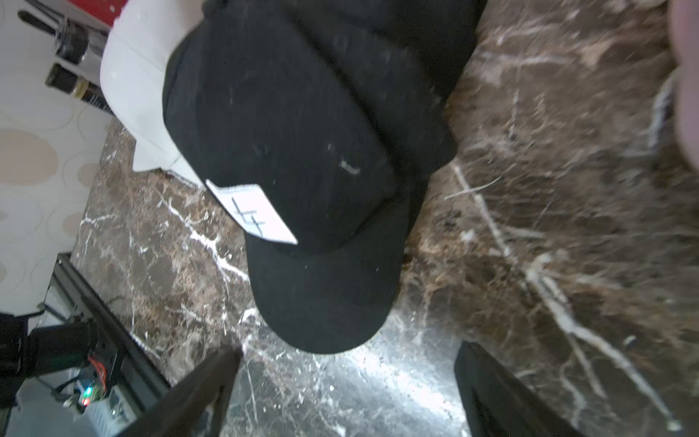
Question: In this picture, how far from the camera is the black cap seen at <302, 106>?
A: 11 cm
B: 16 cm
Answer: A

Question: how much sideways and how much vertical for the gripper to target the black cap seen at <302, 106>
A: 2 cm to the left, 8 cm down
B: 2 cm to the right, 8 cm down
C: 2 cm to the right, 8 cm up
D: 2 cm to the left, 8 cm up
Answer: D

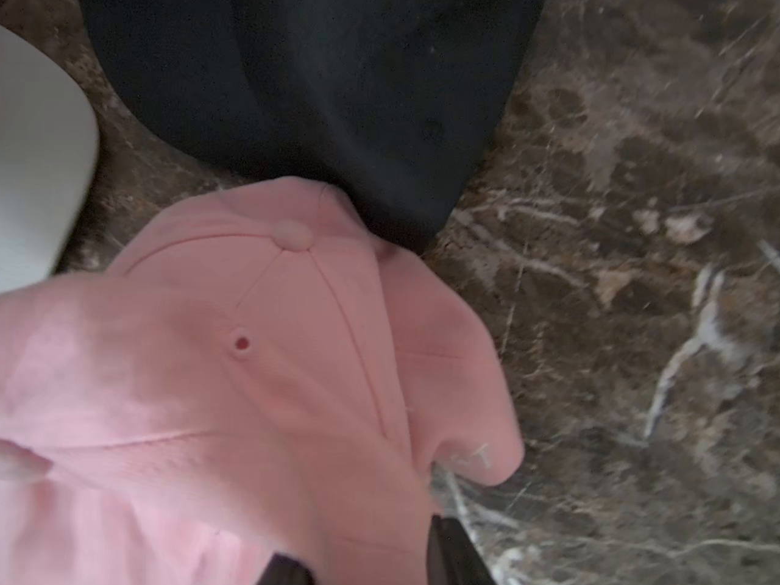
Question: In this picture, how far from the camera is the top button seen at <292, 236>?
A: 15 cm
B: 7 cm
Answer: A

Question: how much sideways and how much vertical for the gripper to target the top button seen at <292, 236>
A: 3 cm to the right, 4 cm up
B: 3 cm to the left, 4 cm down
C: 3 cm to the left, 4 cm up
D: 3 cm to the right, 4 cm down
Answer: C

